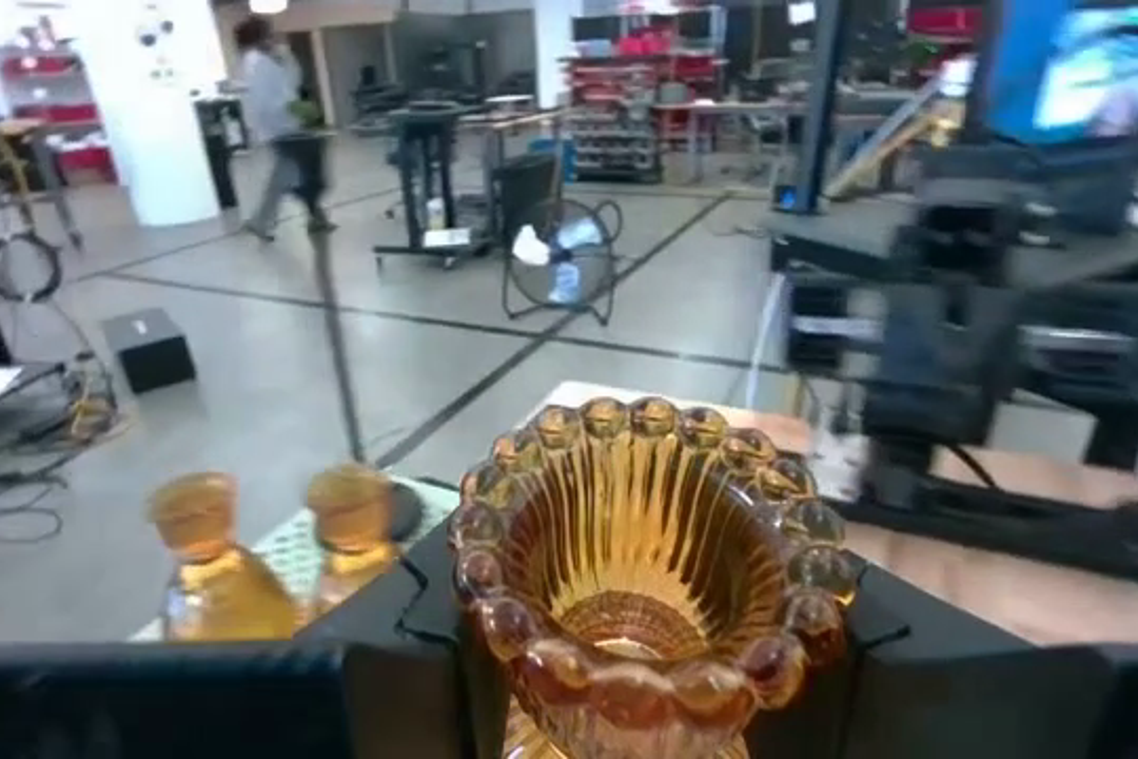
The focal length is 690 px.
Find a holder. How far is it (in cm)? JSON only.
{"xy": [639, 553], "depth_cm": 9.3}
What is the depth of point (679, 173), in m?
6.082
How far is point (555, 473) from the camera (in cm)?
8.8
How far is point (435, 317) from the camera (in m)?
3.564
